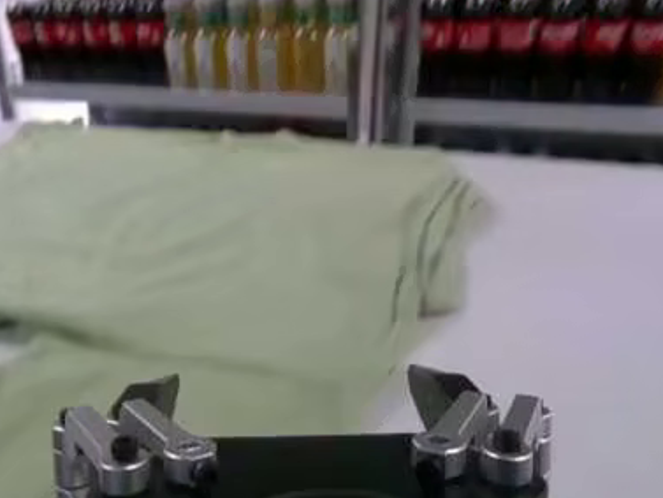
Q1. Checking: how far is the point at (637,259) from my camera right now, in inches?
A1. 14.7 inches.

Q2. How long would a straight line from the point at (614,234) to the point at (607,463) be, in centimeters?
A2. 18.8 centimeters.

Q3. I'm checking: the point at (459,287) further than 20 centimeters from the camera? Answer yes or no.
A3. Yes.

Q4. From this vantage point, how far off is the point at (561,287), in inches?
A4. 13.8 inches.

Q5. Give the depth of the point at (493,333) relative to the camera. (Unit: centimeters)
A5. 32.2 centimeters.

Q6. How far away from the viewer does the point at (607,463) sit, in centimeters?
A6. 25.2 centimeters.

